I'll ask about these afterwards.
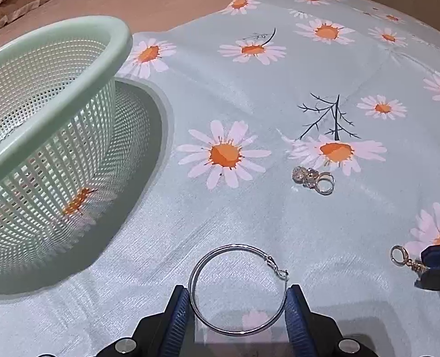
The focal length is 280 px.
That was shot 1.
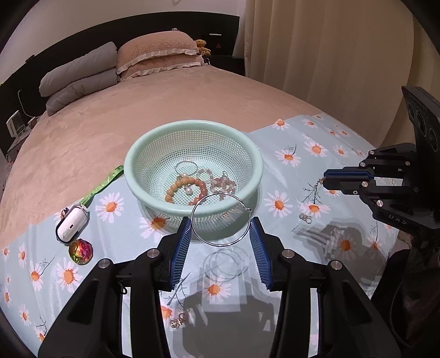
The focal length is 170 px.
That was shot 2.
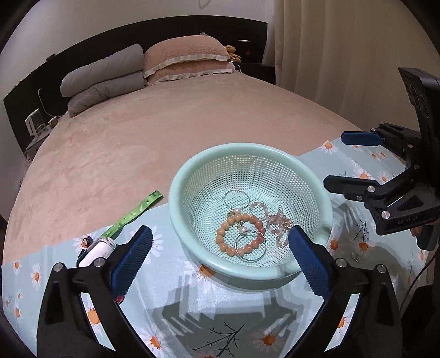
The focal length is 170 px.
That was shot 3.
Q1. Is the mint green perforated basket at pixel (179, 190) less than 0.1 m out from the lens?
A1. no

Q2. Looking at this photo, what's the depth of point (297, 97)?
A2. approx. 0.756 m

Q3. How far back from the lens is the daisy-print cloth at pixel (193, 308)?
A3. approx. 0.163 m

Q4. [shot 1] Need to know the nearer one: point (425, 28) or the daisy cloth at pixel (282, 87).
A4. the daisy cloth at pixel (282, 87)

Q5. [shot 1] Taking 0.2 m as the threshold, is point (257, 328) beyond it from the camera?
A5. no

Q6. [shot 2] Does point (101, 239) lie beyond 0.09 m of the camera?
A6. yes

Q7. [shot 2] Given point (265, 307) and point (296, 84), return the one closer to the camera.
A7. point (265, 307)

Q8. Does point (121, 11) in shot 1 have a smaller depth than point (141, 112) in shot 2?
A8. yes

